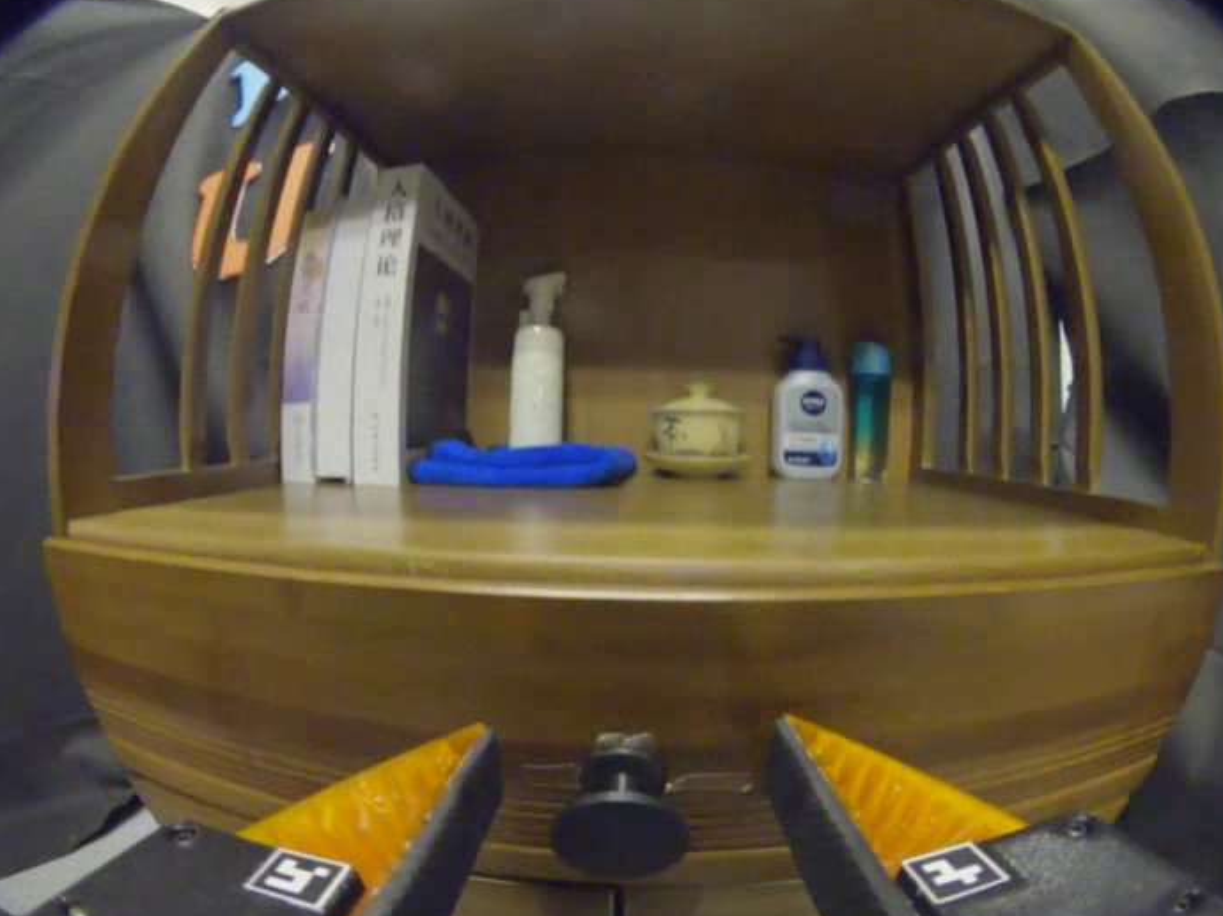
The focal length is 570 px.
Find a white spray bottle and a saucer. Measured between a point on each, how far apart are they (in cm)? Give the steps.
White spray bottle: pixel (537, 365), depth ≈ 45.8 cm
Saucer: pixel (701, 468), depth ≈ 43.9 cm
Difference in the image plane ≈ 16.6 cm
Depth difference = 45.8 - 43.9 = 1.9 cm
Total distance = √(difference in the image plane² + depth difference²) = √(16.6² + 1.9²) = 16.7 cm
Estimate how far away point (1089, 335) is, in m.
0.238
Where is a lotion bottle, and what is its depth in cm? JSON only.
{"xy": [807, 413], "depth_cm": 46.8}
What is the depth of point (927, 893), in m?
0.056
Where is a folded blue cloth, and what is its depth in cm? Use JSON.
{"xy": [521, 465], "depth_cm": 37.3}
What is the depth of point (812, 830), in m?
0.101
